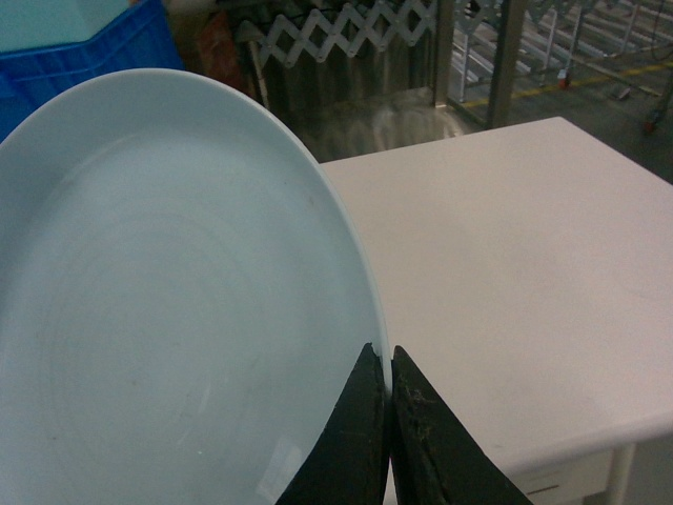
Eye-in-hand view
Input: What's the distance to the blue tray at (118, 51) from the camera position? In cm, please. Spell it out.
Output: Fifty-eight centimetres.
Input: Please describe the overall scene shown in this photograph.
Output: A large, pale, round plate occupies the left side of the view, with its edge at the tips of two dark gripper fingers. Behind it is a white table with an empty top. The background contains a blue plastic container, a zigzag metal lattice, metal posts and a metal frame on a grey floor.
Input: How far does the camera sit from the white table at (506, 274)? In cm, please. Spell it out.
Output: Forty-four centimetres.
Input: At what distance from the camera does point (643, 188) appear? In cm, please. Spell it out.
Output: Fifty-three centimetres.
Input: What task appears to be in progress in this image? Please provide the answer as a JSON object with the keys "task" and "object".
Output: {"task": "holding a plate in the gripper above or beside a table", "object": "white round plate"}
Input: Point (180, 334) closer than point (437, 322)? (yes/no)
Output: Yes.
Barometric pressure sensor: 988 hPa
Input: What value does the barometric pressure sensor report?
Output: 988 hPa
